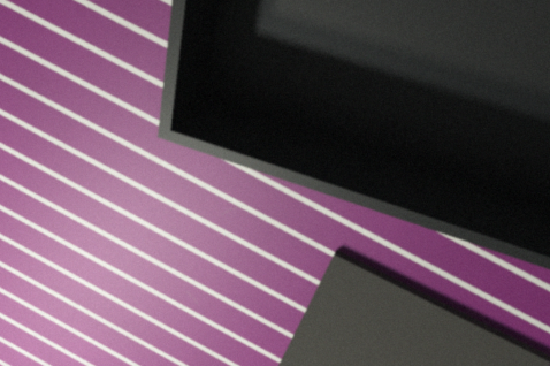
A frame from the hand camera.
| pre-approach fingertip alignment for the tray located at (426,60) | Right by 44mm / up by 1mm. |
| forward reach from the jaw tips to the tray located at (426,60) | 116mm. |
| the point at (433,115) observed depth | 218mm. |
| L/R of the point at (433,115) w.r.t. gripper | Right. |
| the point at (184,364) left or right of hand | Left. |
